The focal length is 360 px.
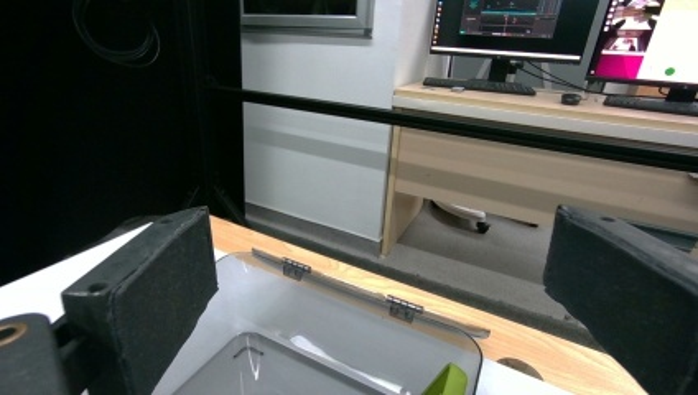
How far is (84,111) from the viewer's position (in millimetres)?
1199

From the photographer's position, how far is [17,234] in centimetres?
114.2

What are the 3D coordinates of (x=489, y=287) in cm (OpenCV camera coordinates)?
(57.9, 36.8, 145.6)

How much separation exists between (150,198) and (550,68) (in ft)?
6.390

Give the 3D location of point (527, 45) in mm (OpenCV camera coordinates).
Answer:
(724, -614, 1431)

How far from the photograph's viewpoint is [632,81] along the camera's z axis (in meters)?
1.304

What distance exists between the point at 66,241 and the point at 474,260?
1643mm

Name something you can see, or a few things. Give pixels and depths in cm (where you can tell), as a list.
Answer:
- case (448, 384)
- hinged lid (362, 300): 29.6 cm

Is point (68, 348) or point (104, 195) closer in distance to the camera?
point (68, 348)

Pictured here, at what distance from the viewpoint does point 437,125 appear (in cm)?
100.6

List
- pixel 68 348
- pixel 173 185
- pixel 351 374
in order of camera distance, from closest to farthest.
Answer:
pixel 68 348, pixel 351 374, pixel 173 185

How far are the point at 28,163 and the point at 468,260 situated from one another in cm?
168.1

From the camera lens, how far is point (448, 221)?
6.474 ft

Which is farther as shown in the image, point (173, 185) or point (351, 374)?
point (173, 185)

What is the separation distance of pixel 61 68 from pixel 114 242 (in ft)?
3.098

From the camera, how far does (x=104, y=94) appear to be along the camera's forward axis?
4.045 feet

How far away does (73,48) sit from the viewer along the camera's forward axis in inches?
44.10

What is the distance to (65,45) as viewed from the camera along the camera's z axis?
1099 millimetres
